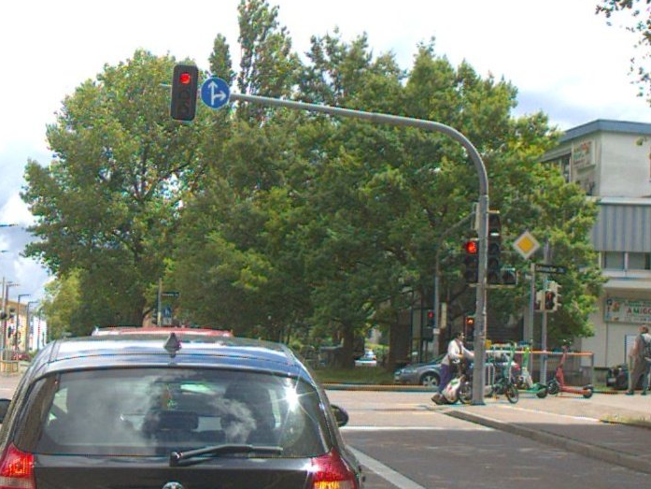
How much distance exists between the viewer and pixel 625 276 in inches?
2517

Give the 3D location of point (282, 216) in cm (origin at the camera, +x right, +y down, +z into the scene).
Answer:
(-190, -116, 6625)

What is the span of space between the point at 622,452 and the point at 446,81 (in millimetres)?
42874

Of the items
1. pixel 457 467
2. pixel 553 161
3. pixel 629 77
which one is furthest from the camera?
pixel 553 161

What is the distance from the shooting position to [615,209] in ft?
210

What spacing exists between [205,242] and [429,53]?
1382 cm

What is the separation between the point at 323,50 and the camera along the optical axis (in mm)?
72758

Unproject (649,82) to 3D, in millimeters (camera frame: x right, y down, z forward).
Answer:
(5081, -2419, 24401)

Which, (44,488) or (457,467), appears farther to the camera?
(457,467)

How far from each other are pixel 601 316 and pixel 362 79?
50.0 ft

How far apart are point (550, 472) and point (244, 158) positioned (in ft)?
184

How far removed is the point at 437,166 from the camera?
65.2m

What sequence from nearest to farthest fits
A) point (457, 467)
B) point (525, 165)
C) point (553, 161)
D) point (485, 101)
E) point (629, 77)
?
point (457, 467)
point (629, 77)
point (525, 165)
point (485, 101)
point (553, 161)

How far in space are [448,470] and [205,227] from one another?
2332 inches

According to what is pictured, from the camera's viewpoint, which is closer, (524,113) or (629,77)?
(629,77)

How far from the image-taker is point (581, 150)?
66.2 metres

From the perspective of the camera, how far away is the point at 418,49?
73.4 meters

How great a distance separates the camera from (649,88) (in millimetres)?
23982

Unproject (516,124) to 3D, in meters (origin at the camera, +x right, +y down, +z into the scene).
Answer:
(7.02, -4.21, 57.05)

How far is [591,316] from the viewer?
214 ft

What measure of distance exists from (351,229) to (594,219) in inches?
372

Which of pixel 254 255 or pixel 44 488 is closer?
pixel 44 488

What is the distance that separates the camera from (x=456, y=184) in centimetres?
5679
